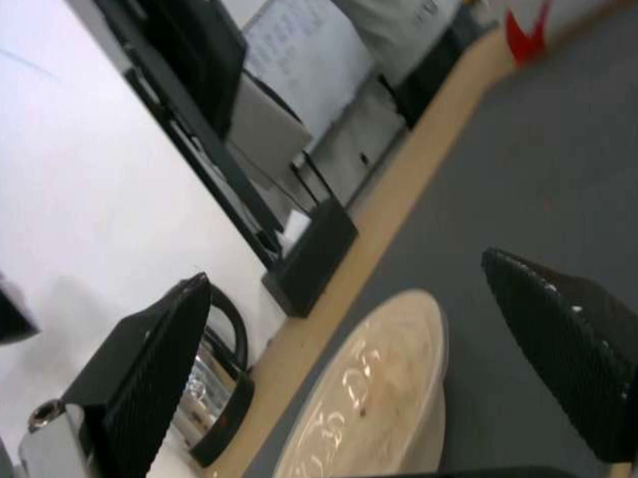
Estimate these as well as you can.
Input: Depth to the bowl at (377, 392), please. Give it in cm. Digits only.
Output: 31.0
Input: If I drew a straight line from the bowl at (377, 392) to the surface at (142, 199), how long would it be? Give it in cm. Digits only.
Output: 60.2
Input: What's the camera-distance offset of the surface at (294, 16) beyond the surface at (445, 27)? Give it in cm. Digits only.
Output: 157.6
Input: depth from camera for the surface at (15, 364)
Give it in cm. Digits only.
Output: 60.4
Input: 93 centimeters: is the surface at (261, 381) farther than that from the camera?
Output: No
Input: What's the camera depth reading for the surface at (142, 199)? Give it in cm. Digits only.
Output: 69.1
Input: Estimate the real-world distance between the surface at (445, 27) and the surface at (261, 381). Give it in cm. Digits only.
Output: 111.7
